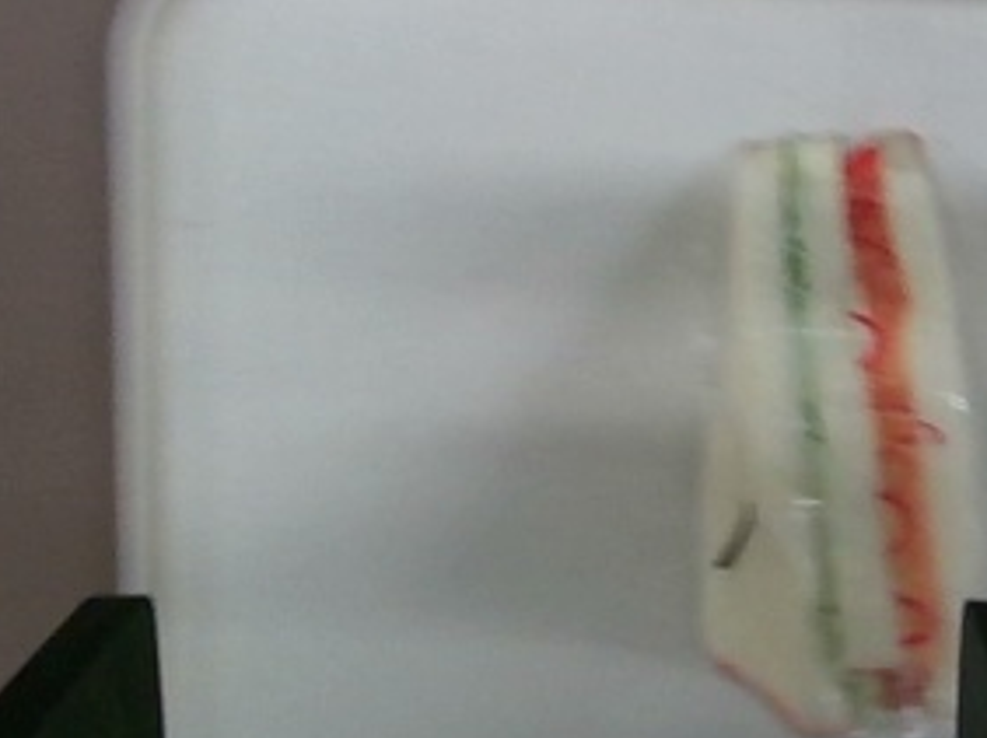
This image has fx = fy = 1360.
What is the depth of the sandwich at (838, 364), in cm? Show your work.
Real size ≈ 14.2 cm
Edges: (838, 141), (838, 736)
Size in pixels = 736 - 141 = 595 px
Depth = focal length * real size / size in pixels = 1360 * 14.2 / 595 = 32.5 cm
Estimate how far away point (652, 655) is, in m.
0.38
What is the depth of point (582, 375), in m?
0.36
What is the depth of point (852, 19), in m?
0.35
